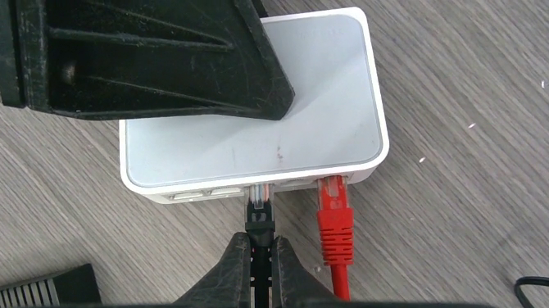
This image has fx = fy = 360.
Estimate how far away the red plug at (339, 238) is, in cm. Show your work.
Physical span ≈ 1.2 cm
Edges: (320, 238), (352, 238)
Apparent span = 352 - 320 = 32 px
Depth = focal length · physical span / apparent span = 360 · 1.2 / 32 = 13.5 cm
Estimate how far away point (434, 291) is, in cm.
16.6
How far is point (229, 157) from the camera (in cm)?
13.3
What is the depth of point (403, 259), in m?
0.167
